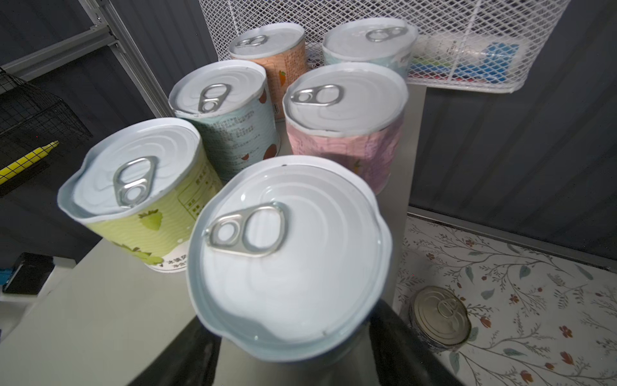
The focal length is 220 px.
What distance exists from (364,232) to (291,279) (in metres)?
0.028

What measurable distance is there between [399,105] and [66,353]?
228 mm

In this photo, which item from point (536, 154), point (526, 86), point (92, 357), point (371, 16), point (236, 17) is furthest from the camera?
point (536, 154)

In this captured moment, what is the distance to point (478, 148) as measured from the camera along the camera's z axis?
390mm

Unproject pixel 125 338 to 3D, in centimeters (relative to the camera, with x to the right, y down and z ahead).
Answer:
(-9.8, 8.0, 12.3)

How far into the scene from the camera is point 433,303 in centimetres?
32.3

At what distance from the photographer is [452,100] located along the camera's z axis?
13.94 inches

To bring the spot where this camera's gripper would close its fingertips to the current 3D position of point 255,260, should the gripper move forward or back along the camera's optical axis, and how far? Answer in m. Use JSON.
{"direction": "back", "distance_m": 0.020}

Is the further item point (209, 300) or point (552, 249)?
point (552, 249)

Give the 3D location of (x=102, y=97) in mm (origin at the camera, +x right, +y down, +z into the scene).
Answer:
(-517, -224, 572)

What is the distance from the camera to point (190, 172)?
11.4 cm

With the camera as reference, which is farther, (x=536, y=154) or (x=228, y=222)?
(x=536, y=154)

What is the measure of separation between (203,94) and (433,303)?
39.0 centimetres

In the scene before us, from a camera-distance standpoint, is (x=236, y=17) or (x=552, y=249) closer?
(x=236, y=17)

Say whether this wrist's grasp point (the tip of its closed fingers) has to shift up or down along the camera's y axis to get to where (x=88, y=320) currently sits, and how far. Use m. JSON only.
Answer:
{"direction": "down", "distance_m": 0.025}

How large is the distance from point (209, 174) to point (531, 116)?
459 millimetres

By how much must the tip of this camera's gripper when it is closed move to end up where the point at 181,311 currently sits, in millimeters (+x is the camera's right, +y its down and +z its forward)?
(-67, 18, 33)

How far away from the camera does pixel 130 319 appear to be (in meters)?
0.129

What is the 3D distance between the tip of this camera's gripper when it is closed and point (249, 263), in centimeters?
3.6

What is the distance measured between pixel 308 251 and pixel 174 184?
0.248 feet

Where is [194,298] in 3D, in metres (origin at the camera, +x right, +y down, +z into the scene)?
(-0.032, 0.032, 0.067)

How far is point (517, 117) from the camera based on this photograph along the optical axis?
0.333 m

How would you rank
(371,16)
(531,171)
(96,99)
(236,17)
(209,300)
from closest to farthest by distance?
(209,300)
(371,16)
(236,17)
(531,171)
(96,99)

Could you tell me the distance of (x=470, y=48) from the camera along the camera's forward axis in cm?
21.3

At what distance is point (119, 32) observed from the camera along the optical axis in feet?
1.807

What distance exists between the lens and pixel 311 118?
0.412 ft

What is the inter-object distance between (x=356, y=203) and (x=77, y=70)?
2.458ft
